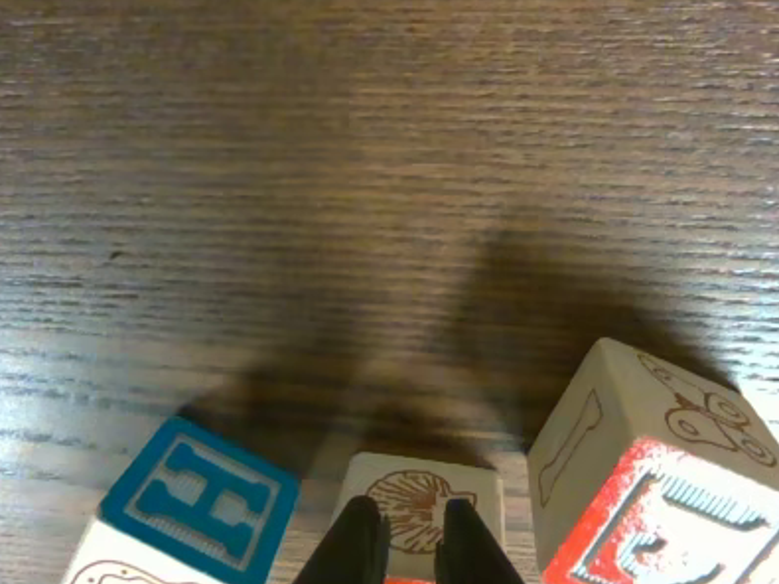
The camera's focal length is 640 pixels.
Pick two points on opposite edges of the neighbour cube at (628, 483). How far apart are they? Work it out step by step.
Physical size ≈ 4.0 cm
Endpoints: (534, 442), (774, 547)
Apparent size = √((774 − 534)² + (547 − 442)²) = 262 px
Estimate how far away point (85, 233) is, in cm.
11.6
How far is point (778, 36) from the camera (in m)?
0.092
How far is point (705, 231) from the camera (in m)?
0.104
